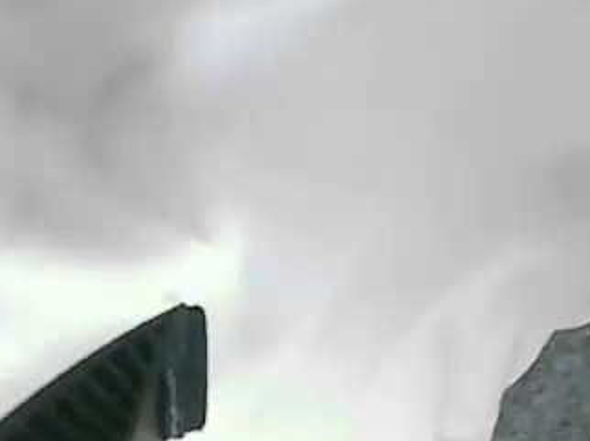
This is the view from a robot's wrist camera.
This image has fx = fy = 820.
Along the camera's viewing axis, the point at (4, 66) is 12.1 centimeters out.
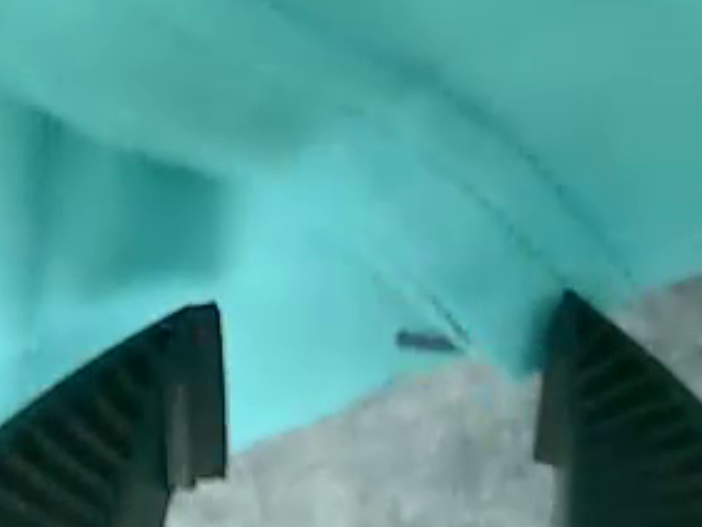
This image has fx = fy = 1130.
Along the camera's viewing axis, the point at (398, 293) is 13.4 centimeters out.
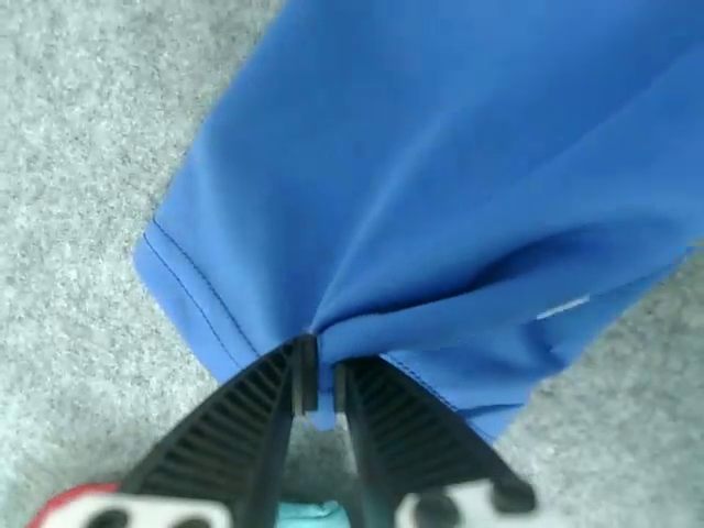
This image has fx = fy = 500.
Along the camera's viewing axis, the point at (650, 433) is 17.4 centimeters out.
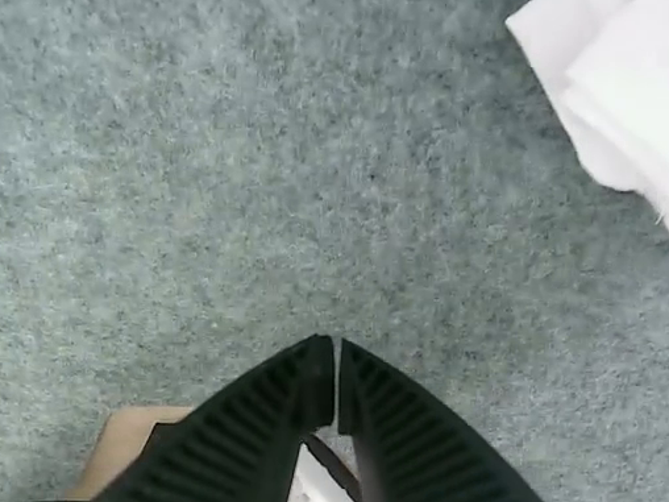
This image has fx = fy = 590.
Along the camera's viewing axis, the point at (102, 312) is 23.7 centimeters out.
